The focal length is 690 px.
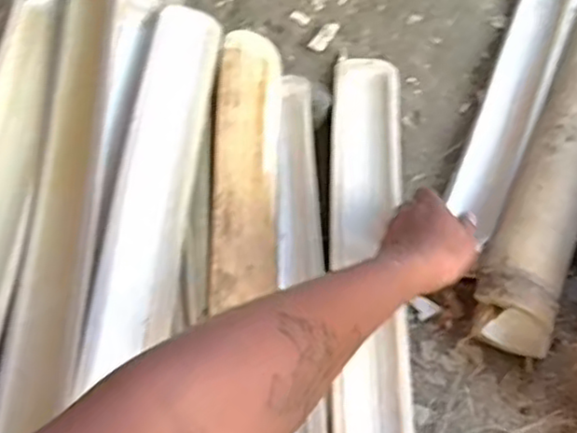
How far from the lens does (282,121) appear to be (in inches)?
26.84

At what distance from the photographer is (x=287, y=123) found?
68.5 centimetres

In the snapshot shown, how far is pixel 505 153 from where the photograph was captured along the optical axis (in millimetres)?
667

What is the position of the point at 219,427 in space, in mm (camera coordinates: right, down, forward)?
(-28, 89, 307)

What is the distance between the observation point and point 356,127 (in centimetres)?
71.9

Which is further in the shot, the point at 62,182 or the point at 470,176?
the point at 470,176

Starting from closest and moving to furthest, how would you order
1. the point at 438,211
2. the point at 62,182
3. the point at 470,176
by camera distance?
the point at 438,211
the point at 62,182
the point at 470,176

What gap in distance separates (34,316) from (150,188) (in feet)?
0.418

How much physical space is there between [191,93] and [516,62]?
0.348m

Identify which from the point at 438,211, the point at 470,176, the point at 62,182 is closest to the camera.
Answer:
the point at 438,211

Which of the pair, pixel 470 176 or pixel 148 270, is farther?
pixel 470 176

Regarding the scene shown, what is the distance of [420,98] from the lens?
0.747 meters

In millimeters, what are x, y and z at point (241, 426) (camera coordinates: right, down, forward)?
(-19, 92, 316)

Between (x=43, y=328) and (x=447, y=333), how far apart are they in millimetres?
327

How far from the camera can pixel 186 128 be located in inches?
24.98

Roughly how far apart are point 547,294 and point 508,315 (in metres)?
0.038

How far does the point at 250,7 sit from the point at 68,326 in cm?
46.9

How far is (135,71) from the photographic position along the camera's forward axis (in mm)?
660

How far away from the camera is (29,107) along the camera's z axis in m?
0.657

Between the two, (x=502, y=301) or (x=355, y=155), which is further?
(x=355, y=155)

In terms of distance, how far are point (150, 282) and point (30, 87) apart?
0.767 feet

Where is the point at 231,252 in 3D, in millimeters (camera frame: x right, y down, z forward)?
(-45, 30, 603)

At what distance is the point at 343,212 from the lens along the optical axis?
663mm
